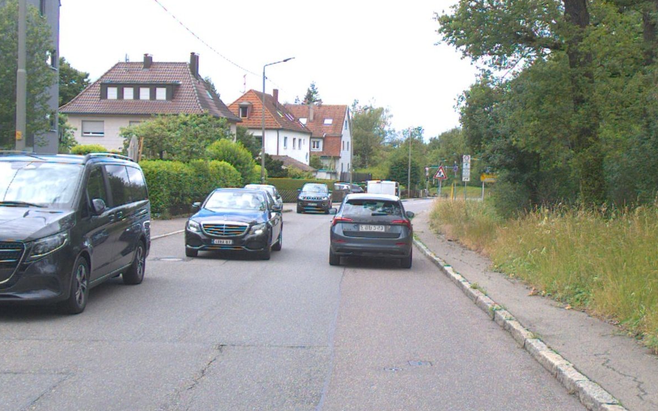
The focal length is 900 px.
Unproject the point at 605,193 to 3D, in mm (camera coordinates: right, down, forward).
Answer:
(8623, -367, 27565)

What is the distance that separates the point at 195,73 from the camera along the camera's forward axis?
251 ft

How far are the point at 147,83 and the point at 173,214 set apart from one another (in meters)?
43.1

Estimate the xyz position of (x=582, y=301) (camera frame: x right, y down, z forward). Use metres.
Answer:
(3.43, 1.24, 12.00)

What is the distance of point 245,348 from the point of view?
8851 mm

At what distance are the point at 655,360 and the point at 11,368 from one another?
5.71 metres

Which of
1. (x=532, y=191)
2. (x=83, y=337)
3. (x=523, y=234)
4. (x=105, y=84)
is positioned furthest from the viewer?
(x=105, y=84)

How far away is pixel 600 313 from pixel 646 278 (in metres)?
1.10

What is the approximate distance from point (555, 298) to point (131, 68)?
226 feet

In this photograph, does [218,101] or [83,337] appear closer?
[83,337]

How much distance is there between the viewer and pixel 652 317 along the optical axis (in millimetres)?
9481

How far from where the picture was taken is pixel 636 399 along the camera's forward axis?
643 centimetres

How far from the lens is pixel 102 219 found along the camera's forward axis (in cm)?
1174

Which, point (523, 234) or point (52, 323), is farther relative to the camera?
point (523, 234)

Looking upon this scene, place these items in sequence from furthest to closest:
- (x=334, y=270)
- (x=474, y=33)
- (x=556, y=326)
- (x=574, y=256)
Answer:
(x=474, y=33)
(x=334, y=270)
(x=574, y=256)
(x=556, y=326)

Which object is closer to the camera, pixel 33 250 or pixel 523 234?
pixel 33 250

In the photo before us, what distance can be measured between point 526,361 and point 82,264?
5.41 metres

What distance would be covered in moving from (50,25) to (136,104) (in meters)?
30.9

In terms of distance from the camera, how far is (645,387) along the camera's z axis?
22.4 feet

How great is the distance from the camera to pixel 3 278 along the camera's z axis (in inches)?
400

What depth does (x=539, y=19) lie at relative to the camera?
3003 cm

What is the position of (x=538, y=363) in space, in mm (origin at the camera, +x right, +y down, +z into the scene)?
(1958, 1406, 8316)

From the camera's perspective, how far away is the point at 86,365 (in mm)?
7880
